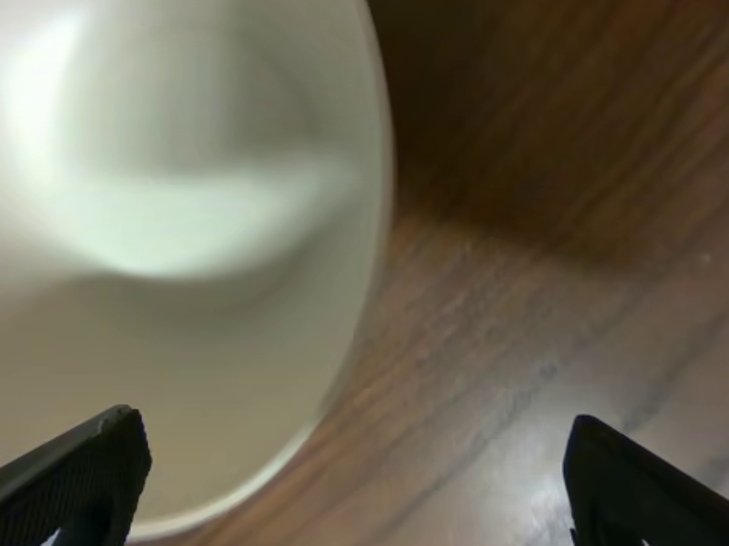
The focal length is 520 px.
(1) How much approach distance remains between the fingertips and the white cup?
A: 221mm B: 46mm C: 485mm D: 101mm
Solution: D
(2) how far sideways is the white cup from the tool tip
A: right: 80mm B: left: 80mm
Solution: B
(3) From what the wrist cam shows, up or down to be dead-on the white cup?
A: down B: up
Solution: B
